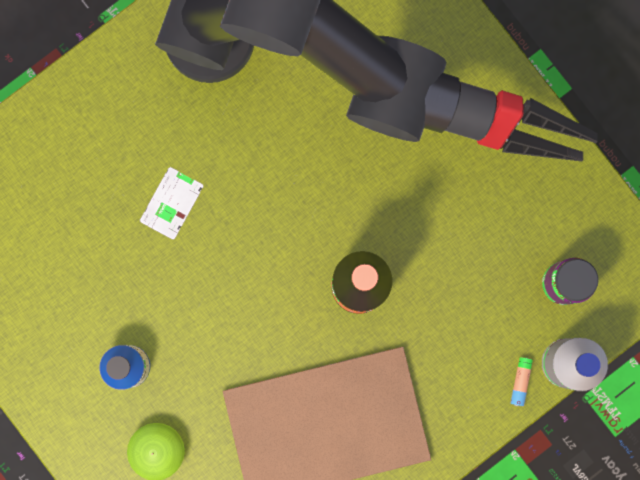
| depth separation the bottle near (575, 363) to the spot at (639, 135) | 0.68 m. |
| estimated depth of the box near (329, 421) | 2.11 m. |
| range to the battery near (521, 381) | 2.12 m. |
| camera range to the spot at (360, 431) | 2.11 m. |
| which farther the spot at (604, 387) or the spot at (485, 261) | The spot at (604, 387). |
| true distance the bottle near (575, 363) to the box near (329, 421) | 0.35 m. |
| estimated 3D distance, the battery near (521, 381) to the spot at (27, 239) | 0.71 m. |
